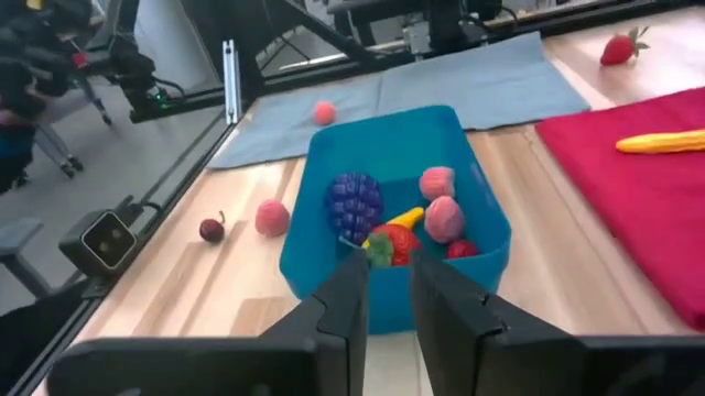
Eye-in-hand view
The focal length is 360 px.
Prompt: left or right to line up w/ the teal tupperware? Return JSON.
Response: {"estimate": "right"}

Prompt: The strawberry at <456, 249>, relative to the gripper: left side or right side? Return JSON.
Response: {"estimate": "right"}

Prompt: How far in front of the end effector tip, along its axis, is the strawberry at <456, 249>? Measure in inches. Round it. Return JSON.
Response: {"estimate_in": 5}

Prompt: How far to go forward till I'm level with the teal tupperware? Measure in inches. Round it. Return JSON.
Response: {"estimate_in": 9}

